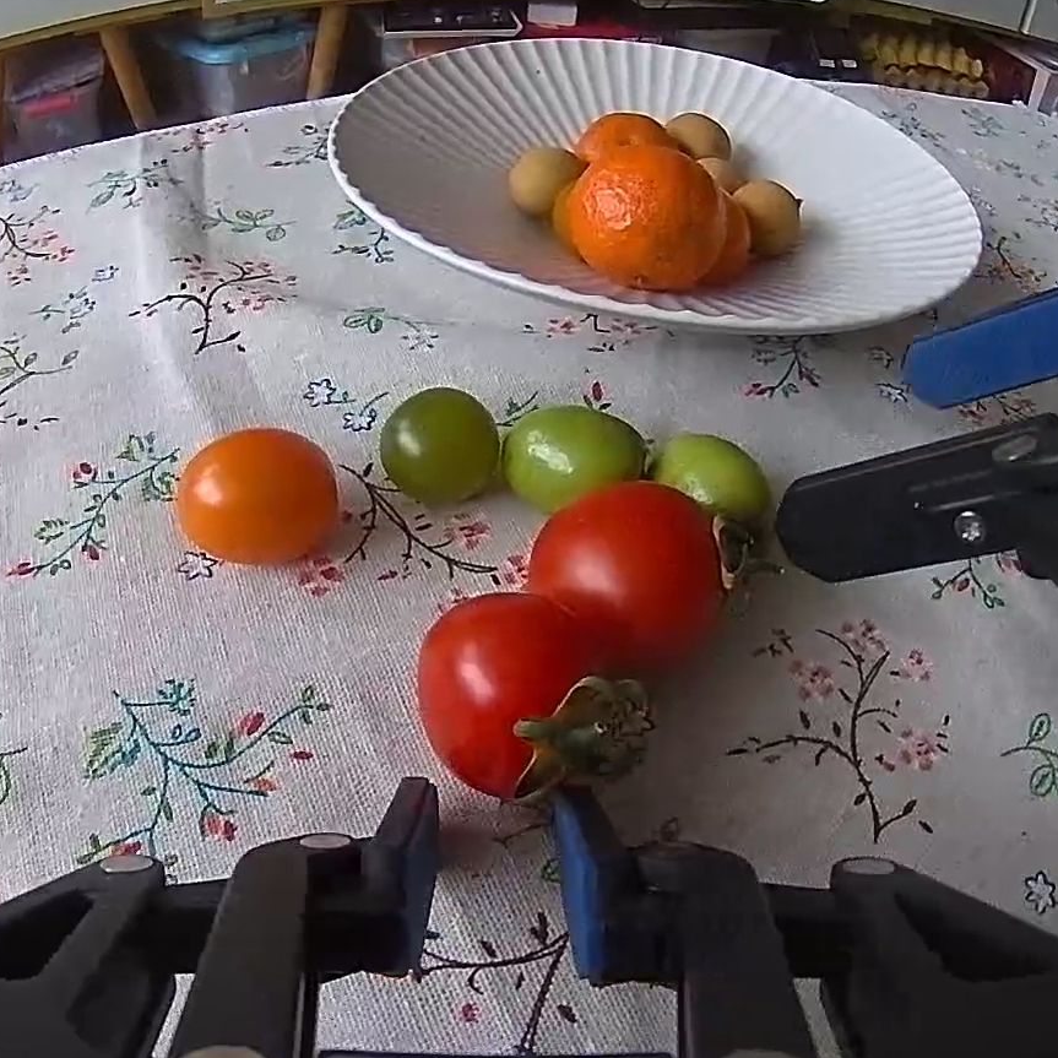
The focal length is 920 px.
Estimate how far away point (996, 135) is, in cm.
43.9
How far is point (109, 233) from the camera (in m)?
0.289
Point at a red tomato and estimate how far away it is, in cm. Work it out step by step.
Position in the image: (633, 555)
Edges: (570, 504), (706, 638)
Apparent size = √((706 − 570)² + (638 − 504)²) = 191 px
Actual size ≈ 3.7 cm
Distance from the camera = focal length × actual size / apparent size = 920 × 3.7 / 191 = 17.8 cm
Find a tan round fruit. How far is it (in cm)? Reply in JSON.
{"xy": [769, 206], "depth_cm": 26.0}
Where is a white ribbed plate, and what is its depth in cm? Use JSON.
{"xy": [422, 151], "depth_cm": 27.6}
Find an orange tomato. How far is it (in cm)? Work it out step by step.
Position in the image: (259, 494)
Edges: (174, 495), (337, 495)
Apparent size = 337 − 174 = 163 px
Actual size ≈ 3.6 cm
Distance from the camera = focal length × actual size / apparent size = 920 × 3.6 / 163 = 20.3 cm
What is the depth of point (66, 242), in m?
0.291
